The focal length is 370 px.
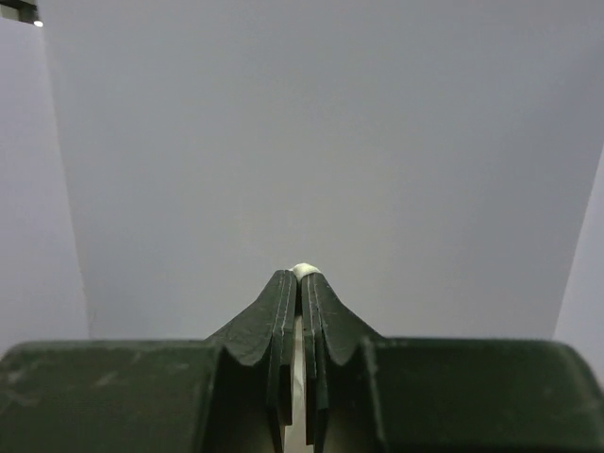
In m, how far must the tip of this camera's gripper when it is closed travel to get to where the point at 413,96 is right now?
0.63

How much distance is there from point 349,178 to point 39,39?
80.6 cm

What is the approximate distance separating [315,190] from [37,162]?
70.0cm

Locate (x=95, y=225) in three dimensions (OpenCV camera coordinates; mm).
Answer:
(-556, 0, 1004)

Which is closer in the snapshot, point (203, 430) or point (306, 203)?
point (203, 430)

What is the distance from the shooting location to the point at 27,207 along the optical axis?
90.3cm

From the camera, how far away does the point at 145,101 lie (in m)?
0.85

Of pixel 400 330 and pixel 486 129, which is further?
pixel 400 330

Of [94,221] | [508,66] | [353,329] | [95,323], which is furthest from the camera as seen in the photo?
[95,323]

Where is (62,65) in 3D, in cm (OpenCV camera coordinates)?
(-57.5, -38.7, 89.0)

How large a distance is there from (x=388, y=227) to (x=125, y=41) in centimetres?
71.2

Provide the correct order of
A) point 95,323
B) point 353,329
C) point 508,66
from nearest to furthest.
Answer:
point 353,329 → point 508,66 → point 95,323

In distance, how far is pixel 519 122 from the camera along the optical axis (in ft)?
2.12

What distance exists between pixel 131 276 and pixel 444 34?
939 millimetres

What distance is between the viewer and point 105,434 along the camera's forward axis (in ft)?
0.09

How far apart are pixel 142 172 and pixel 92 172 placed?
162 millimetres

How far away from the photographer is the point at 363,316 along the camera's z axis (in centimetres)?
84.1

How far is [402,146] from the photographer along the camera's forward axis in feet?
2.35

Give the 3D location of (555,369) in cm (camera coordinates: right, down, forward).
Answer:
(2.1, 1.2, 3.0)

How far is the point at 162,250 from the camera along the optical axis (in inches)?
37.77

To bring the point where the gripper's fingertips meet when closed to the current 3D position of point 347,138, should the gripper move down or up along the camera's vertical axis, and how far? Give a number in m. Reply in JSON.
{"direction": "up", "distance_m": 0.192}

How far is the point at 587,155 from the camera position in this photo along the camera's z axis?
62.9 cm

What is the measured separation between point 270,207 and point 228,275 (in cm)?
21.4

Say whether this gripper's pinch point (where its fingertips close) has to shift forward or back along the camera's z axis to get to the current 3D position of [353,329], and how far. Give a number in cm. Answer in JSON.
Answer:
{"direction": "back", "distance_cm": 6.7}

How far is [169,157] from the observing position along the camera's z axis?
875mm

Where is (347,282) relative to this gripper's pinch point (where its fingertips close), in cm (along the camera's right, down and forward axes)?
(10.9, 10.9, 68.0)

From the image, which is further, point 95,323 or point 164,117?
point 95,323
